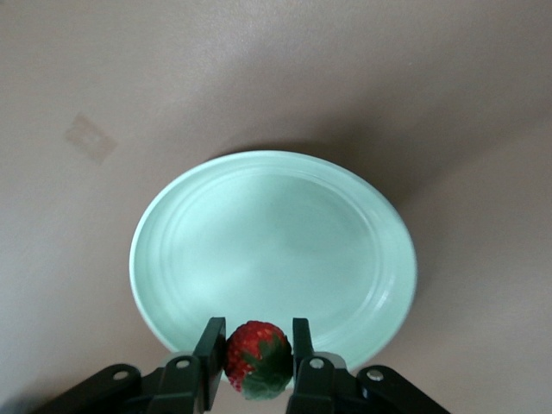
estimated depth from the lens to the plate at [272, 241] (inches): 9.5
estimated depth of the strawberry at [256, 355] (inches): 5.3
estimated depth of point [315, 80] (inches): 7.9
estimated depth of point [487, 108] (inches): 8.1
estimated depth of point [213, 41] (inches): 7.6
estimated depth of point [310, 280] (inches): 10.0
